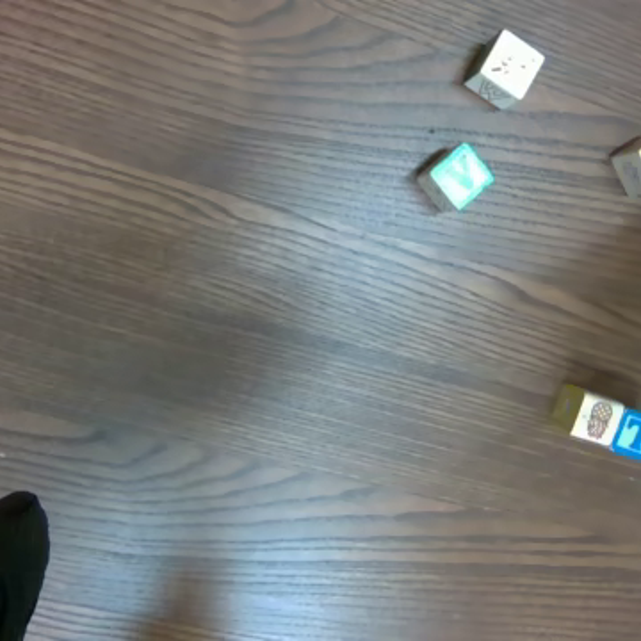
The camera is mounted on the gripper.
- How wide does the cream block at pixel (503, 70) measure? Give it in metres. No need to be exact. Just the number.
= 0.03
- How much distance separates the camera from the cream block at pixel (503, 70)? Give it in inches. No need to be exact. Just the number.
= 13
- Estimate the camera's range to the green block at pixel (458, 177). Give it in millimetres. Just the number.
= 341
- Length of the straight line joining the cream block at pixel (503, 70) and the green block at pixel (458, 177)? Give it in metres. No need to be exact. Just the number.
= 0.07
